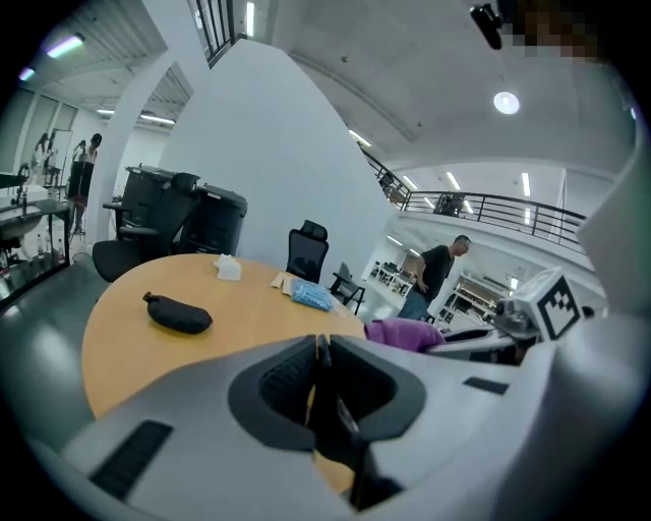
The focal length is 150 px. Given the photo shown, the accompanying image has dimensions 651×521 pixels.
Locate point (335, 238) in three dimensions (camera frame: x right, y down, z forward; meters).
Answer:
(0.204, -0.354, 2.538)

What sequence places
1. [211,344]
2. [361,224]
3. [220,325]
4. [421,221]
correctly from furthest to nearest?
[421,221]
[361,224]
[220,325]
[211,344]

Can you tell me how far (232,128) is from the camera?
146.0 cm

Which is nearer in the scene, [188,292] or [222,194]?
[188,292]

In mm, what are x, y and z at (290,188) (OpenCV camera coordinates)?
(-454, -994, 2011)

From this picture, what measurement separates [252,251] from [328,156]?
1803mm

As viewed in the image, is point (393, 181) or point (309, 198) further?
point (393, 181)

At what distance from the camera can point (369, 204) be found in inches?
102.38

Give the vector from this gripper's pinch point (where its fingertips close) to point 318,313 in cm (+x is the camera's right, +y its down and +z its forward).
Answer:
(-2.6, 18.7, 54.9)

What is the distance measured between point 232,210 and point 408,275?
6760mm

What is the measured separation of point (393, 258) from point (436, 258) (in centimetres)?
512.7

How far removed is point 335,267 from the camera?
107.25 inches

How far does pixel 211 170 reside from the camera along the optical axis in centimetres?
155.3

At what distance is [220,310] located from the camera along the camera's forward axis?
406 millimetres

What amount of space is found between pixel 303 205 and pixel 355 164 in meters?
1.125

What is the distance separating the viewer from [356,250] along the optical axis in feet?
9.210

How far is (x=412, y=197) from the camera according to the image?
4461 millimetres

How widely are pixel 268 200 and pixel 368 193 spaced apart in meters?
1.699

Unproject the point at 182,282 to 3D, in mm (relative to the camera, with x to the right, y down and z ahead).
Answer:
(-483, 78, 418)

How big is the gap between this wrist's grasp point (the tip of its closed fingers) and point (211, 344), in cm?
35.9

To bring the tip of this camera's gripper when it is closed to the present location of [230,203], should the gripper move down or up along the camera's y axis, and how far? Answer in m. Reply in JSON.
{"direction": "up", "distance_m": 0.600}

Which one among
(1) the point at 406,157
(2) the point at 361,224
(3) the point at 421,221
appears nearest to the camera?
(2) the point at 361,224

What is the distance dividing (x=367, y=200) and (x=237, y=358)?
112.39 inches

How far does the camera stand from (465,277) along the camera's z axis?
9.620 ft

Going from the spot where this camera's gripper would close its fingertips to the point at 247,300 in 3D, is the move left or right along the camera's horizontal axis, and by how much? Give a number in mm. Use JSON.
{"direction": "left", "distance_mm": 284}

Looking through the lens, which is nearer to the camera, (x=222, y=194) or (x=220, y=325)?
(x=220, y=325)

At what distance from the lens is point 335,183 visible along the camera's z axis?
2.228 meters
